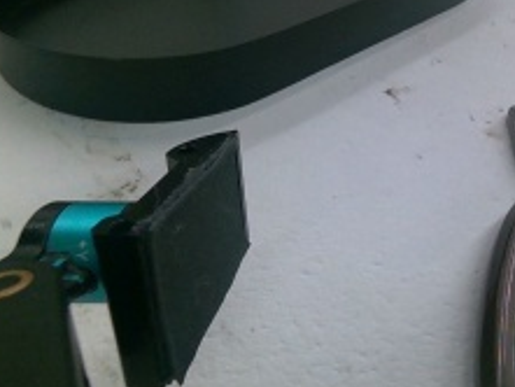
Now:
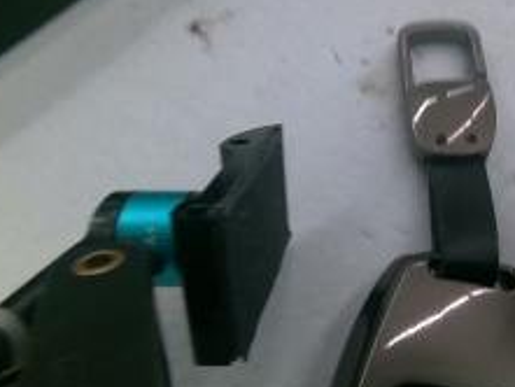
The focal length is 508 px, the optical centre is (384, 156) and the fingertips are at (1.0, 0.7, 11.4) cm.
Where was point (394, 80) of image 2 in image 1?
[506, 132]
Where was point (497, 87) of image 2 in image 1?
out of view
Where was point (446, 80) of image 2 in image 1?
out of view
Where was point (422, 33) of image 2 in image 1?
out of view
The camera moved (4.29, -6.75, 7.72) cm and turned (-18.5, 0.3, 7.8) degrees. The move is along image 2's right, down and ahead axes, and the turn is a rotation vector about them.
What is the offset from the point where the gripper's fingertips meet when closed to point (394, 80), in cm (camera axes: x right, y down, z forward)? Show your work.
In image 1: (506, 132)
Lens distortion: small
Without the rotation = (506, 132) rotated by (18.5, -0.3, -7.8) degrees = (496, -59)
Parallax in y = -59 − 80 = -139 px
Pixels from centre = -59 − 156 = -215 px
Depth = (focal length × move down − pixels from centre × move ahead) / parallax = (508 × (-6.75) − (-215) × 7.72) / (-139) = (-3429 − (-1659.8)) / (-139) = -1769.2 / (-139) = 12.7 cm
Right of the camera = (x − centre x) × depth / focal length = (394 − 384) × 12.7 / 508 = 0.2 cm
Down from the camera = (y − centre y) × depth / focal length = (80 − 156) × 12.7 / 508 = -1.9 cm
Offset = (right, down, depth) − fingertips = (0.2, -1.9, 12.7) − (1.0, 0.7, 11.4) = (-0.8, -2.6, 1.3) cm
Would the fingertips close on that exact spot? no
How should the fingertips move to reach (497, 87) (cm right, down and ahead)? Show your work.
In image 1: out of view, so can't triangulate
Depth by eye ≈ 13.0 cm
Right of the camera = (x − centre x) × depth / focal length = (497 − 384) × 13.0 / 508 = 2.9 cm
Down from the camera = (y − centre y) × depth / focal length = (87 − 156) × 13.0 / 508 = -1.8 cm
Offset = (right, down, depth) − fingertips = (2.9, -1.8, 13.0) − (1.0, 0.7, 11.4) = (1.9, -2.5, 1.6) cm
Would the fingertips close on that exact spot? no
